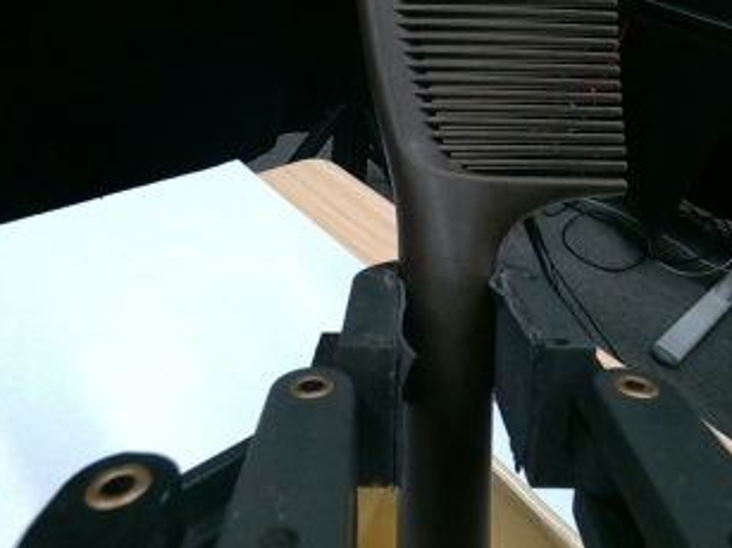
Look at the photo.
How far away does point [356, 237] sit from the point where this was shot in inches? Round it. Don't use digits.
Seventeen inches
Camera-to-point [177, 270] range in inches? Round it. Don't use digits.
Fourteen inches
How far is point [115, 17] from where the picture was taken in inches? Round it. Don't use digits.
Thirty-three inches
